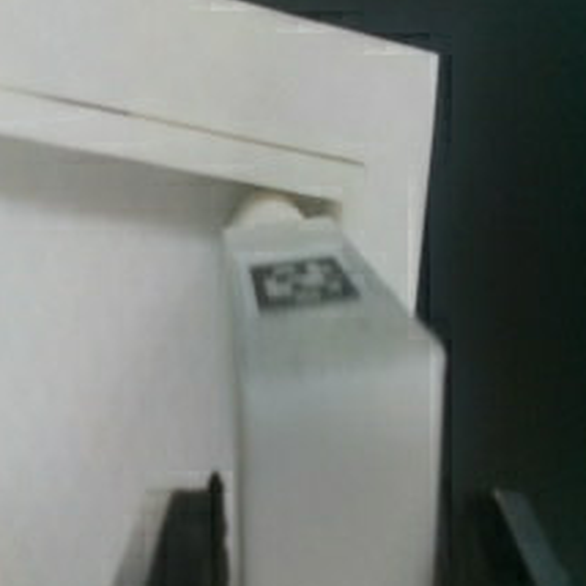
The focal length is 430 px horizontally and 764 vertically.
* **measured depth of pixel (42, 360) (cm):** 15
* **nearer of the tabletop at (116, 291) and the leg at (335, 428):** leg
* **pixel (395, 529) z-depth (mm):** 78
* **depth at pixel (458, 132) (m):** 0.16
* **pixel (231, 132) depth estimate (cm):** 12
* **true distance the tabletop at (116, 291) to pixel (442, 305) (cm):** 12
